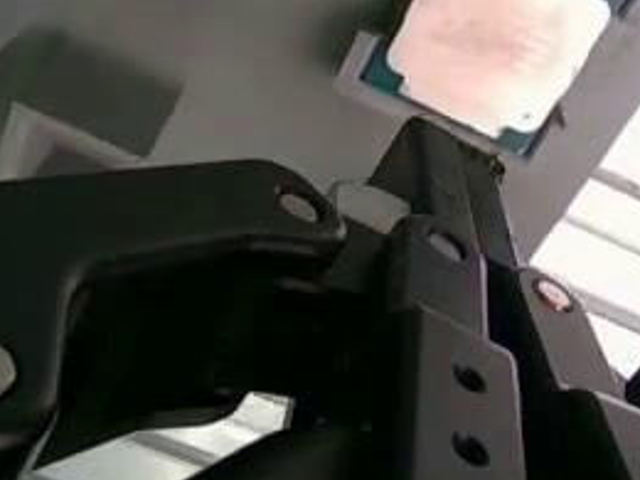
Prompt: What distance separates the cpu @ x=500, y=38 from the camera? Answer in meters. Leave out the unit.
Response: 0.228

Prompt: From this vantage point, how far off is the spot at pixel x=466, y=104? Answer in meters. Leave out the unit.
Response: 0.238

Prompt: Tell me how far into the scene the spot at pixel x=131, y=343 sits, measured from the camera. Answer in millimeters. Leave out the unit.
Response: 105

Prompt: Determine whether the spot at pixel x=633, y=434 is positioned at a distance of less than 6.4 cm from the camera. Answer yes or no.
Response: No.

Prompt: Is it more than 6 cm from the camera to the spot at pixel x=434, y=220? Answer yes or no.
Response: Yes.

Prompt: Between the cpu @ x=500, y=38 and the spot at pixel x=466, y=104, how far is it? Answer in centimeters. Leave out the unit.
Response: 1.9

